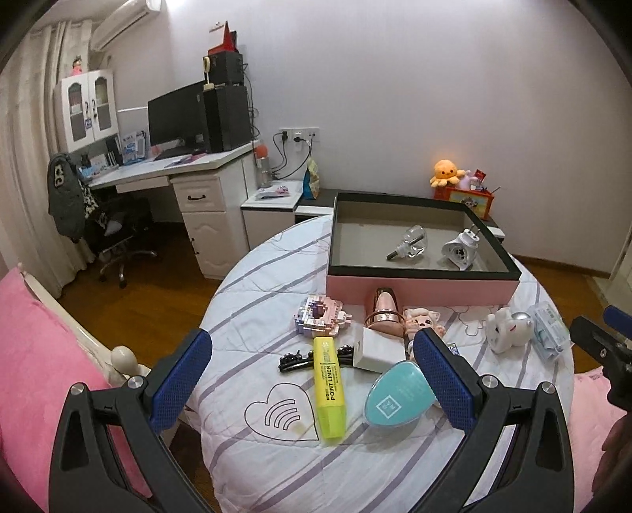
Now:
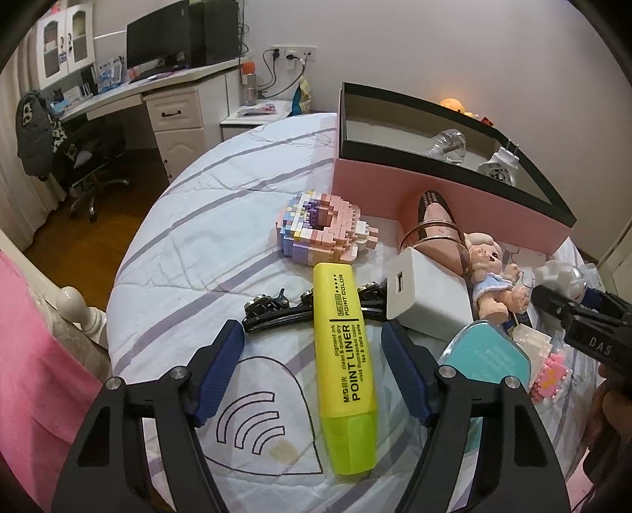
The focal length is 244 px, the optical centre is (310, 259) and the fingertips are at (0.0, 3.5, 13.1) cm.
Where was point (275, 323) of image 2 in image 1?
[295, 366]
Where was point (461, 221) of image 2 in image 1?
[412, 299]
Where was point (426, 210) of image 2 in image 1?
[377, 303]
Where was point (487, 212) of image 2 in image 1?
[434, 290]
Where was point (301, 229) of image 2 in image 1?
[307, 319]
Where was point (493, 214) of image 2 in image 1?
[439, 290]
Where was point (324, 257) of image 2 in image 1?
[320, 333]
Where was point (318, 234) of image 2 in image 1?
[316, 322]
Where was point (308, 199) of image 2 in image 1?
[311, 301]
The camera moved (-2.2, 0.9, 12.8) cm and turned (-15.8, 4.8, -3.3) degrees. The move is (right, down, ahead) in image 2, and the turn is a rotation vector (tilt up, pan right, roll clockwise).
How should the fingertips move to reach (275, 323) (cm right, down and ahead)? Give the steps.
Same point in image 1: (295, 366)
Lens distortion: too large to triangulate
Depth: about 12.0 cm
Right of the camera = (x - centre x) * depth / focal length = (275 - 310) * 12.0 / 244 = -1.7 cm
Down from the camera = (y - centre y) * depth / focal length = (323 - 259) * 12.0 / 244 = 3.1 cm
From the fingertips = (right, down, depth) - fingertips = (-1.7, 3.1, 12.0) - (0.0, 3.5, 13.1) = (-1.7, -0.4, -1.1) cm
Is that point where the fingertips would close? yes
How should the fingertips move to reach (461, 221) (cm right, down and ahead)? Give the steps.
Same point in image 1: (412, 299)
Lens distortion: too large to triangulate
Depth: about 17.8 cm
Right of the camera: about 13.0 cm
Down from the camera: about -3.3 cm
From the fingertips = (right, down, depth) - fingertips = (13.0, -3.3, 17.8) - (0.0, 3.5, 13.1) = (13.0, -6.8, 4.7) cm
Is that point where the fingertips would close? no
